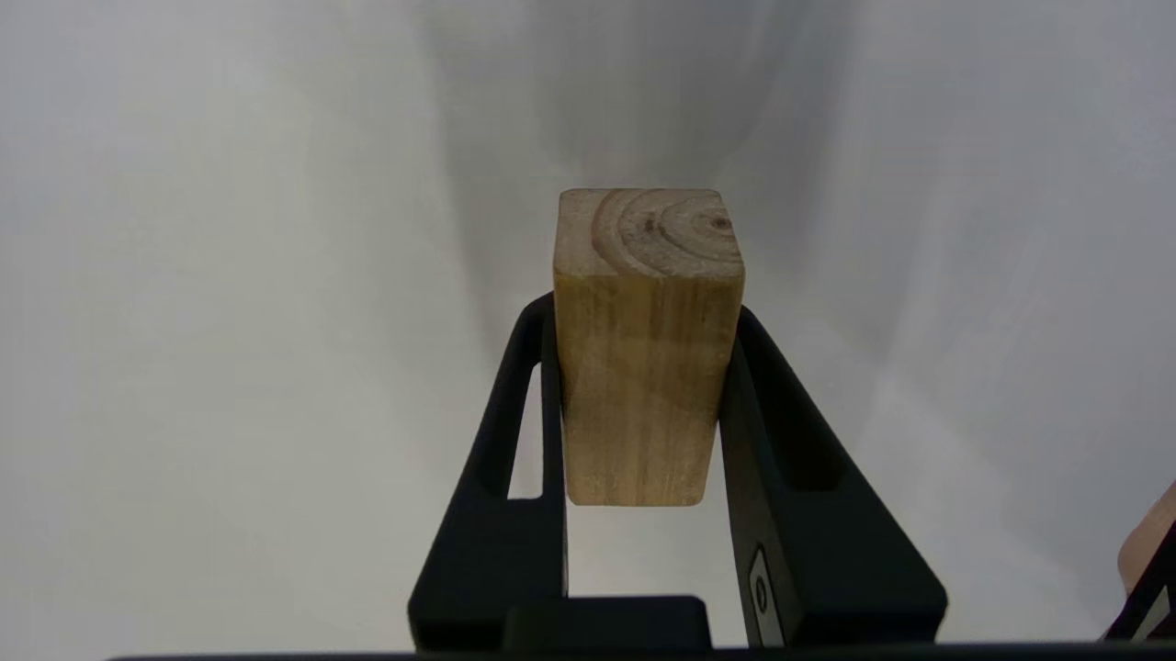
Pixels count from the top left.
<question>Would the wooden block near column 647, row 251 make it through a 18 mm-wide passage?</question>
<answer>no</answer>
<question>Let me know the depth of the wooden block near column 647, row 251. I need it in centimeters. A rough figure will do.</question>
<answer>about 9 cm</answer>
